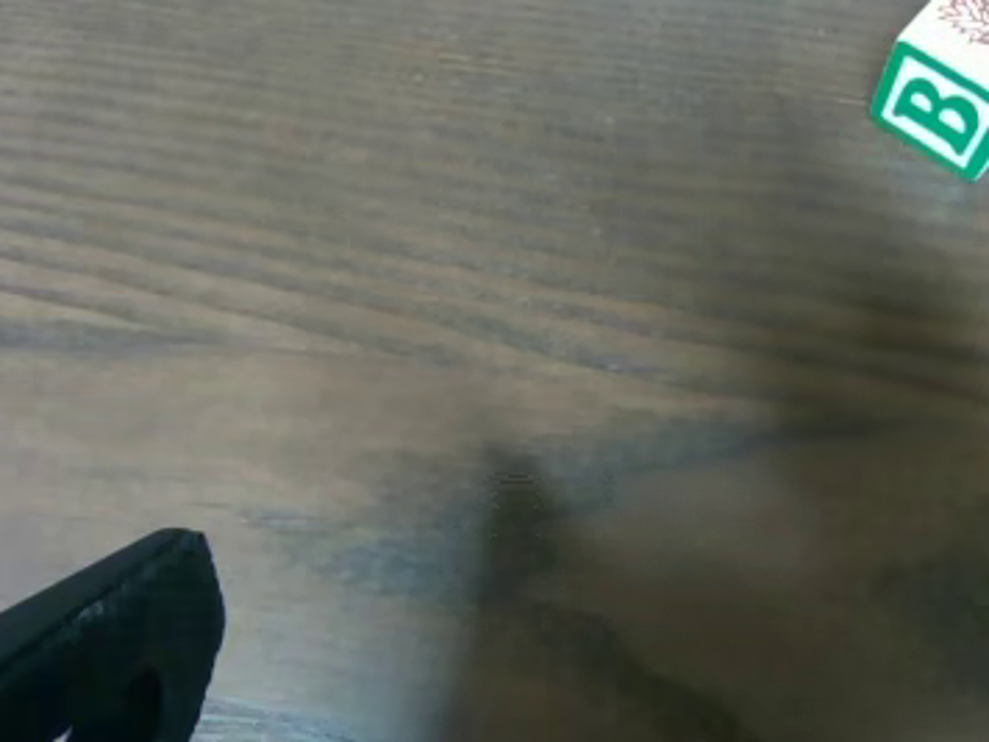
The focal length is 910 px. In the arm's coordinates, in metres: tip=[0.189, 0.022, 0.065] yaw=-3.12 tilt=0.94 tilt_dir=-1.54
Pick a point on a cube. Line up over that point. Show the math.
Cube: at (984, 48)
Where the gripper would land: (621, 649)
Offset right in the image ≈ 0.074 m
Offset up in the image ≈ 0.114 m
Image right, in the arm's axes = (cos(yaw), sin(yaw)) = (cos(-3.12), sin(-3.12)) = (-1.000, -0.022)
Image up, in the arm's axes = (-sin(yaw), cos(yaw)) = (0.022, -1.000)
Move = offset right × image right + offset up × image up = 0.074 × (-1.000, -0.022) + 0.114 × (0.022, -1.000) = (-0.071, -0.116) m
New position = tip + move = (0.189, 0.022) + (-0.071, -0.116) = (0.118, -0.094) m
Length of the move = √((-0.071)² + (-0.116)²) = 0.136 m
Lined up before moving (within 0.02 m)? 0.136 ≥ 0.02, so no
